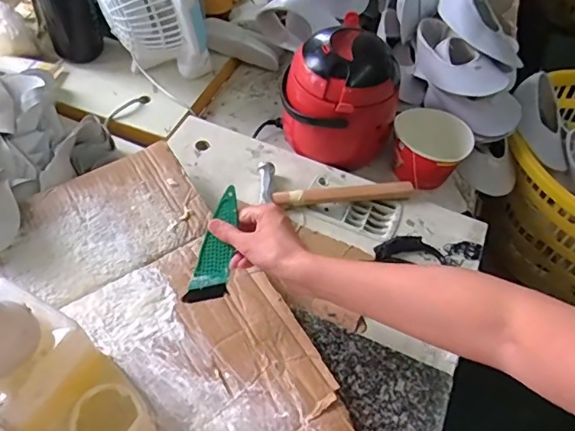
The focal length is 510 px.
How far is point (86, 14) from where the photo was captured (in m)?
0.938

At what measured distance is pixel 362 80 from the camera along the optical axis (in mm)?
784

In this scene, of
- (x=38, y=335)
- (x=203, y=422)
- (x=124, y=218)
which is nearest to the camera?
(x=38, y=335)

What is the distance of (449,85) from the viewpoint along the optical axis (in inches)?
33.87

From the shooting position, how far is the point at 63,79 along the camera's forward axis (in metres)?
0.959

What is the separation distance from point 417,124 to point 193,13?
419 millimetres

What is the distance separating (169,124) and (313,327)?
0.456m

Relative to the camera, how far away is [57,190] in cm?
72.6

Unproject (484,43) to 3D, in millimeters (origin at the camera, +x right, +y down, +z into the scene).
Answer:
(327, -285, 835)

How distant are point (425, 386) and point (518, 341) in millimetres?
261

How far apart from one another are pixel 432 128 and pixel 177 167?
43.7 centimetres

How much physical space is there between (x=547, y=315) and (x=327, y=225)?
42.6cm

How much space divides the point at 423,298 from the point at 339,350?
0.736 feet

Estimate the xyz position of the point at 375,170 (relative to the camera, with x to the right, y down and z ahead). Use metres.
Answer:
(0.160, -0.082, 0.918)

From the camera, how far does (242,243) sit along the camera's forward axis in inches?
22.19

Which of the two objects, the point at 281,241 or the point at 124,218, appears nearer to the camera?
the point at 281,241

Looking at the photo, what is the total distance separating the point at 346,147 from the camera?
0.827m

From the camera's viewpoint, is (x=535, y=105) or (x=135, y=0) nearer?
(x=135, y=0)

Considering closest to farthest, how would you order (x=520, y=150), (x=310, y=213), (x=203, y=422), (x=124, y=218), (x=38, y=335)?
(x=38, y=335)
(x=203, y=422)
(x=124, y=218)
(x=310, y=213)
(x=520, y=150)

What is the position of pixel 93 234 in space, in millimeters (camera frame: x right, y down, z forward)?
(-264, 25, 698)

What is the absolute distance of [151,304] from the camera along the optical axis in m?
0.653

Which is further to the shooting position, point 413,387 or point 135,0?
point 135,0

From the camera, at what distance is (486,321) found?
0.409 metres
